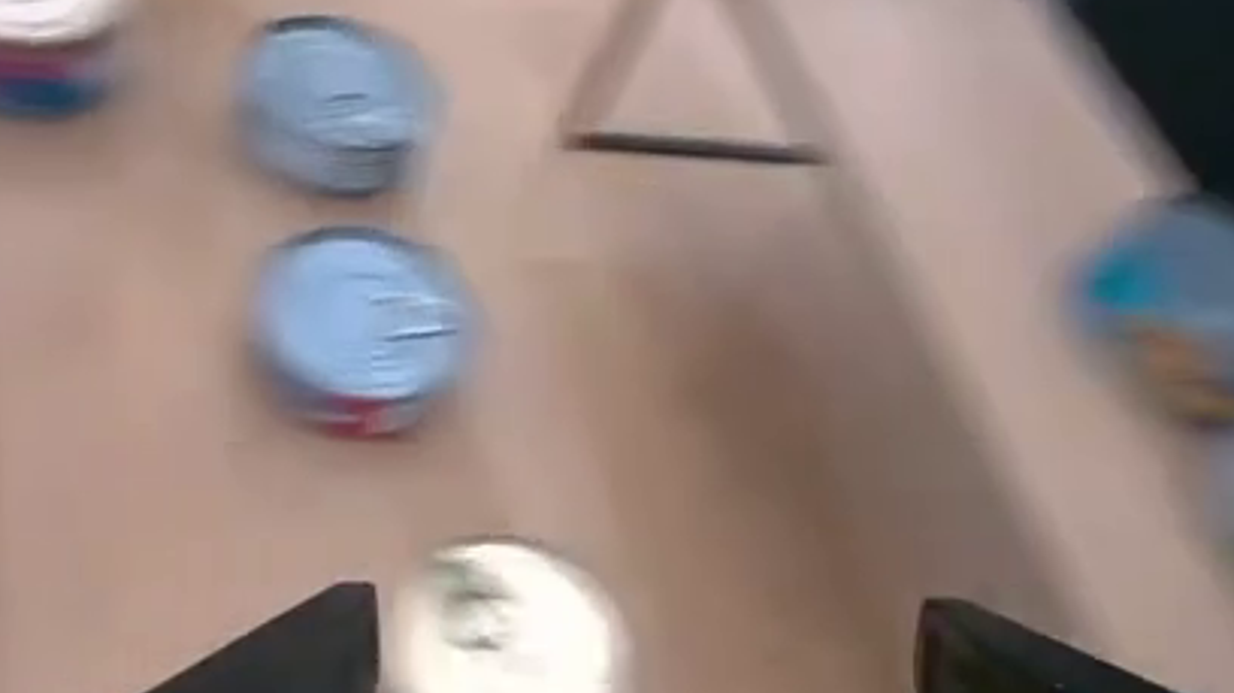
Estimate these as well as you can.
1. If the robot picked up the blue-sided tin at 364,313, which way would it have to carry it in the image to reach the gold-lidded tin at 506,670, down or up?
down
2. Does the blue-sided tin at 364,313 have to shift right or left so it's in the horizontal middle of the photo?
right
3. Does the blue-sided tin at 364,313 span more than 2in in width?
yes
